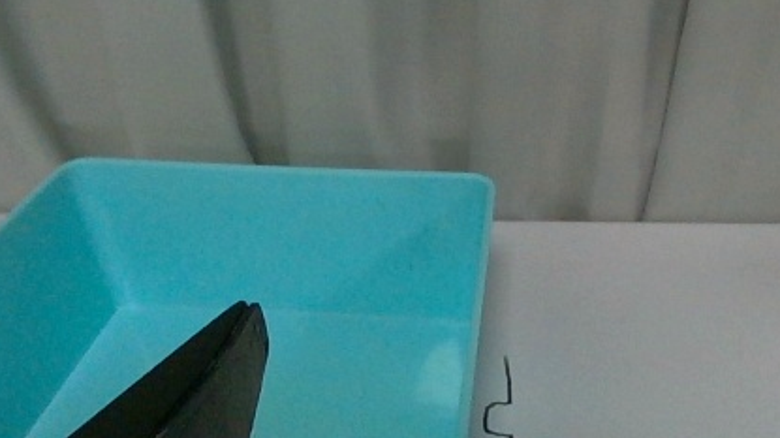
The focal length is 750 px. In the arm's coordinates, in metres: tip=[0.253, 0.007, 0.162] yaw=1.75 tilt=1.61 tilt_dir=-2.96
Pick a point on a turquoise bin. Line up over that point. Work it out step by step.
Turquoise bin: at (134, 329)
Spot straight below the gripper: below the image
Gap right in the image ≈ -0.216 m
Gap up in the image ≈ 0.268 m
Image right, in the arm's axes = (cos(yaw), sin(yaw)) = (cos(1.75), sin(1.75)) = (-0.178, 0.984)
Image up, in the arm's axes = (-sin(yaw), cos(yaw)) = (-0.984, -0.178)
Move = gap right · image right + gap up · image up = -0.216 · (-0.178, 0.984) + 0.268 · (-0.984, -0.178) = (-0.225, -0.260) m
Target = tip + move = (0.253, 0.007) + (-0.225, -0.260) = (0.028, -0.253) m
Length of the move = √((-0.225)² + (-0.260)²) = 0.344 m
Lined up before moving (within 0.02 m)? 0.344 ≥ 0.02, so no
